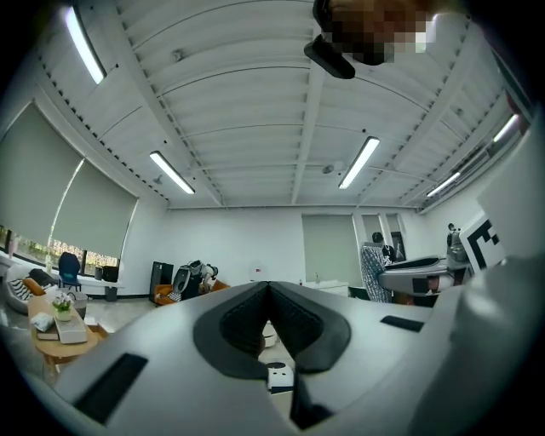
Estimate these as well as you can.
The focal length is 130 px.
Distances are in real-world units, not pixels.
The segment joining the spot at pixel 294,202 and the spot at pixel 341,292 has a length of 222.2 centimeters.
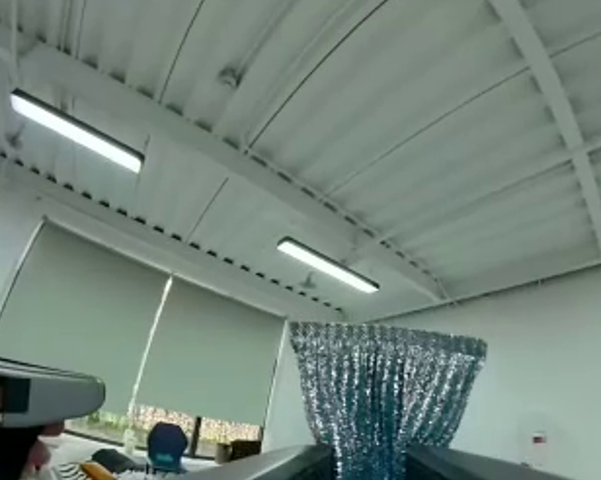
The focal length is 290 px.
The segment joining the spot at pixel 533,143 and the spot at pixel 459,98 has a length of 60.2 centimeters.
